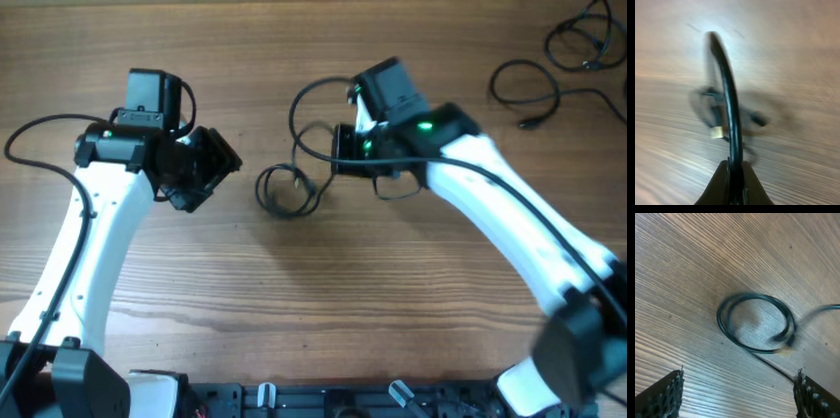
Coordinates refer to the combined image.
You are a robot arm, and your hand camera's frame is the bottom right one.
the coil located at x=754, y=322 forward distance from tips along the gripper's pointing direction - 0.18 m
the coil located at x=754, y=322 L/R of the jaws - Right
